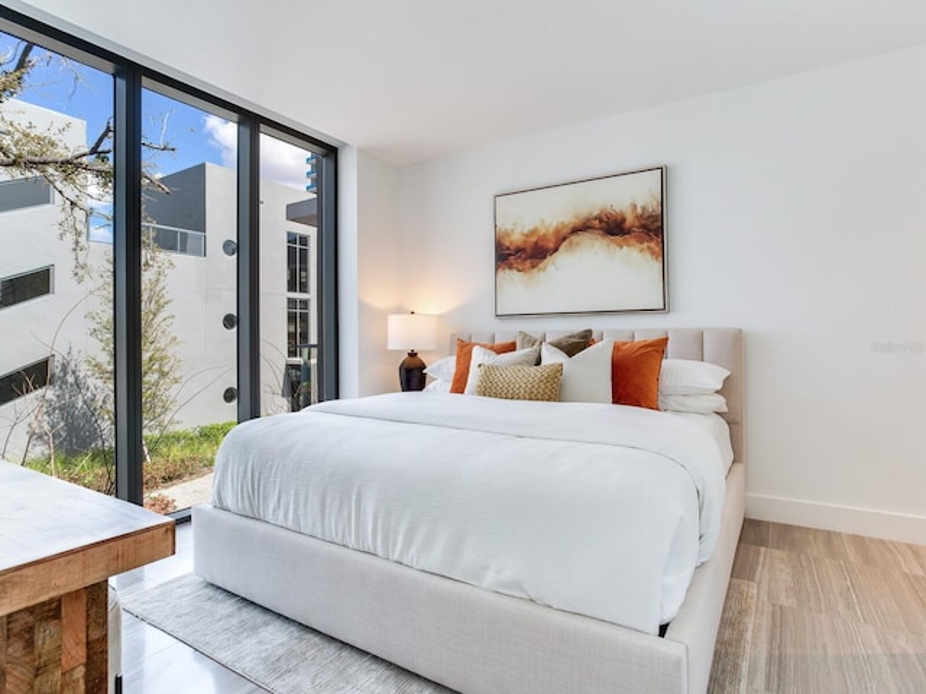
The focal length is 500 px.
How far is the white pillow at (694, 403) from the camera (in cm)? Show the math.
Opposite edges: (659, 405), (727, 403)
Physical size ≈ 35.7 cm
Size in the image = sqrt((727 - 659)^2 + (405 - 403)^2) = 68 px
Depth = focal length * physical size / size in the image = 500 * 35.7 / 68 = 262.5 cm
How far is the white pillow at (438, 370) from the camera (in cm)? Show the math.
Opposite edges: (425, 370), (455, 370)
Physical size ≈ 20.3 cm
Size in the image = 455 - 425 = 30 px
Depth = focal length * physical size / size in the image = 500 * 20.3 / 30 = 338.3 cm
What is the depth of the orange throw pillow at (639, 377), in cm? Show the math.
Opposite edges: (644, 339), (644, 408)
Physical size ≈ 35.2 cm
Size in the image = 408 - 339 = 69 px
Depth = focal length * physical size / size in the image = 500 * 35.2 / 69 = 255.1 cm
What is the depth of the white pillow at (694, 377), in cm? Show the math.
Opposite edges: (660, 374), (729, 374)
Physical size ≈ 37.3 cm
Size in the image = 729 - 660 = 69 px
Depth = focal length * physical size / size in the image = 500 * 37.3 / 69 = 270.3 cm
